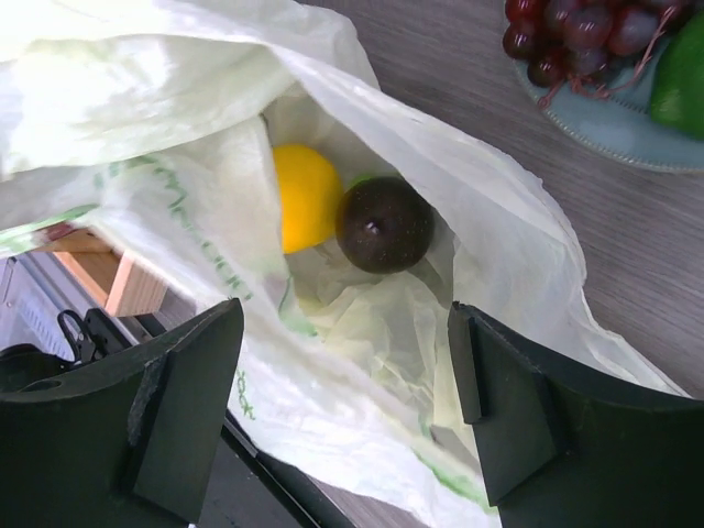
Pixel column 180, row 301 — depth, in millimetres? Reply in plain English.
From where the picture was taken, pixel column 180, row 301 is about 439 millimetres away.
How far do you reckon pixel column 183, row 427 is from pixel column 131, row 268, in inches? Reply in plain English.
From pixel column 183, row 427 to pixel column 131, row 268 it is 13.5 inches.
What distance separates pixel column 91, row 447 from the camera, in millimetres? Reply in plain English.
Pixel column 91, row 447 is at a depth of 67 millimetres.
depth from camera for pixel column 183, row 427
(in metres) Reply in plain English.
Pixel column 183, row 427 appears at a camera distance of 0.101 metres.
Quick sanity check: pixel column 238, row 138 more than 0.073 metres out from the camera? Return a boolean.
true
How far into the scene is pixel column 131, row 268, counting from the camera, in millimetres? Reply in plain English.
Seen from the camera, pixel column 131, row 268 lies at a depth of 399 millimetres.
